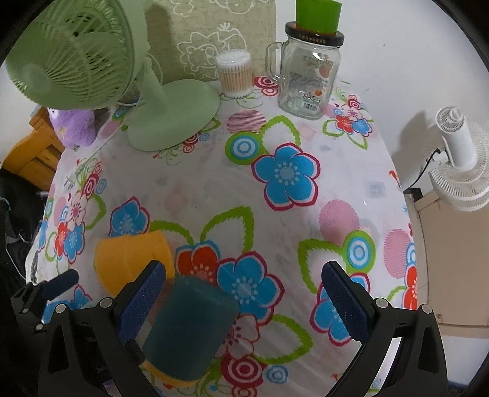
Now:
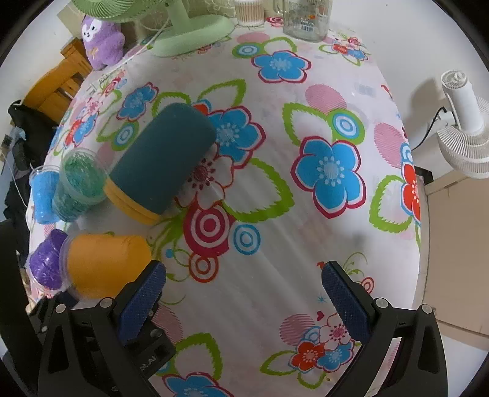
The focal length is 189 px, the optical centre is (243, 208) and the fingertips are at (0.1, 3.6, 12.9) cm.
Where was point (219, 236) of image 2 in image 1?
[254, 375]
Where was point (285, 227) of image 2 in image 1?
[306, 362]
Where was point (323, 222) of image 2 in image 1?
[336, 350]
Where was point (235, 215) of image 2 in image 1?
[266, 362]
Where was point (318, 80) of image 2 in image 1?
[330, 194]
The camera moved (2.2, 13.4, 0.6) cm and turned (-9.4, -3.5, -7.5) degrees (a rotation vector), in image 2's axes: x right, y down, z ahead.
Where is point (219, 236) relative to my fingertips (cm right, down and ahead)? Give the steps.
In image 1: (254, 375)
Lens distortion: too large to triangulate
Estimated depth ≈ 17.0 cm
Right of the camera = (x − centre x) × depth ÷ focal length = (219 − 243) × 17.0 ÷ 189 = -2.2 cm
Down from the camera = (y − centre y) × depth ÷ focal length = (236 − 208) × 17.0 ÷ 189 = 2.5 cm
From the fingertips = (right, down, depth) − fingertips = (-2.2, 2.5, 17.0) − (0.1, 3.6, 12.9) = (-2.3, -1.1, 4.1) cm
Between the fingers? no
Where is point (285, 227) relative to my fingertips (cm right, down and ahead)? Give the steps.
In image 1: (306, 362)
Lens distortion: too large to triangulate
Estimated depth ≈ 16.4 cm
Right of the camera ≈ 3.8 cm
Down from the camera ≈ 1.6 cm
From the fingertips = (right, down, depth) − fingertips = (3.8, 1.6, 16.4) − (0.1, 3.6, 12.9) = (3.7, -2.0, 3.5) cm
Between the fingers? no
